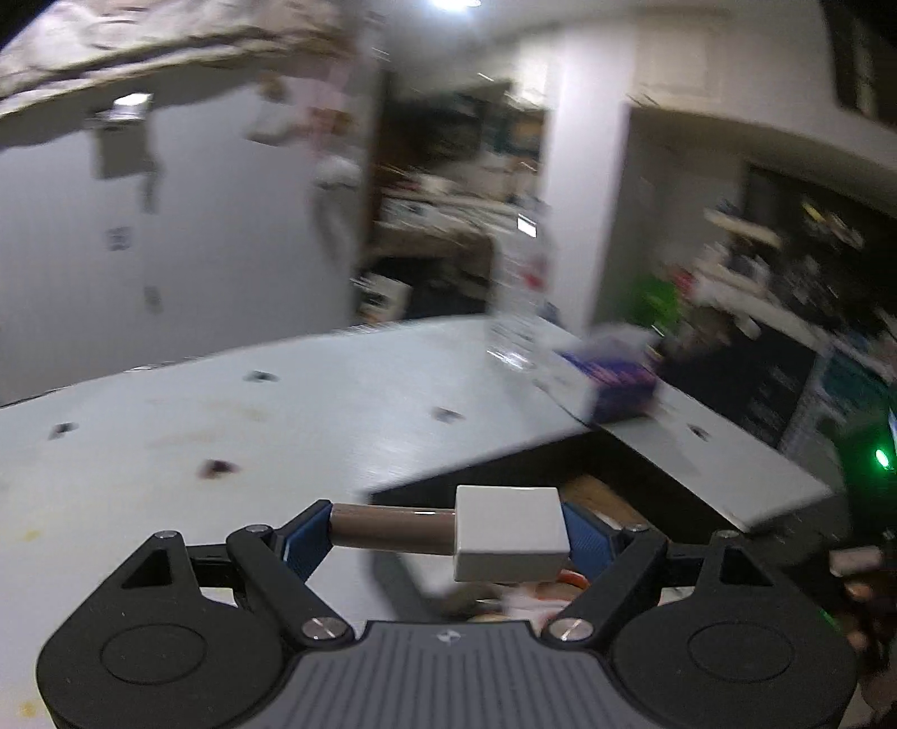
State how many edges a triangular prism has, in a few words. Nine edges
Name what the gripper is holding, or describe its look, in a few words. A brown rod with a white block end
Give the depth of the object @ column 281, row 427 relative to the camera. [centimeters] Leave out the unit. 37.6
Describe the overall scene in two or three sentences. A gripper is in the foreground above a white tabletop with a few dark marks on it, in a cluttered indoor room. A dark open container, a clear bottle and a purple and white package are on the table. The background is blurry, with a pale wall on the left, an open doorway and crowded shelves on the right.
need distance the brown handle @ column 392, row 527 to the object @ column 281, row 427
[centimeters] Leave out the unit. 28.7
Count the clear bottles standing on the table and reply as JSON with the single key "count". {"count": 1}
